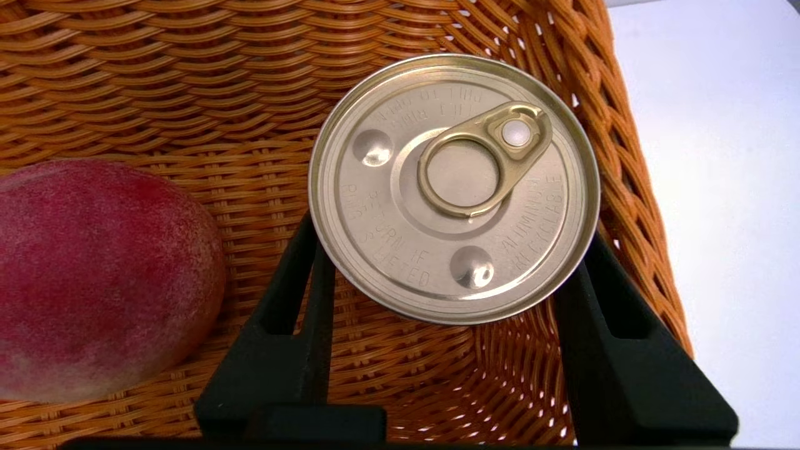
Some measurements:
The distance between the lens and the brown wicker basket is 162 millimetres.
